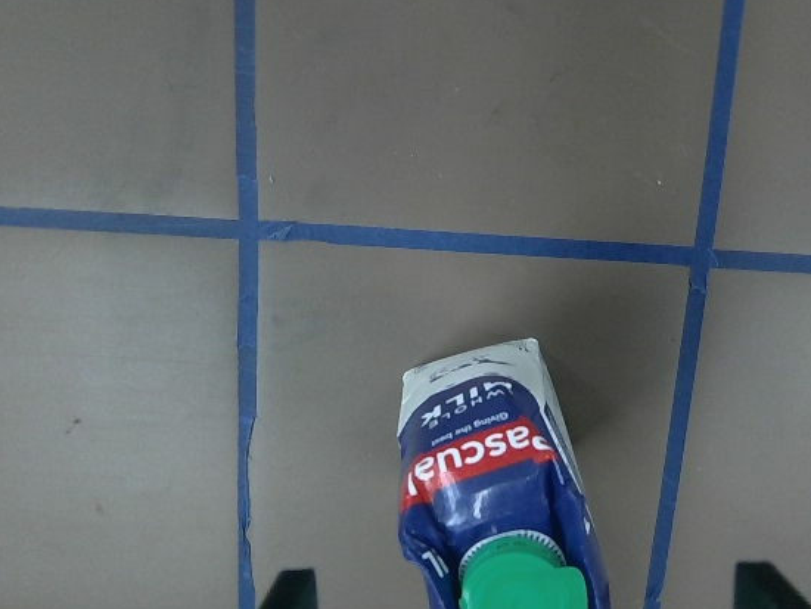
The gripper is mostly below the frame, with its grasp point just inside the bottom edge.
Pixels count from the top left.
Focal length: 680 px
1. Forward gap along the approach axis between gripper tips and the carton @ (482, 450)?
That'd be 2.1 in.
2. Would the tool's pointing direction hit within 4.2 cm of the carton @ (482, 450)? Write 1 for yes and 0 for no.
1
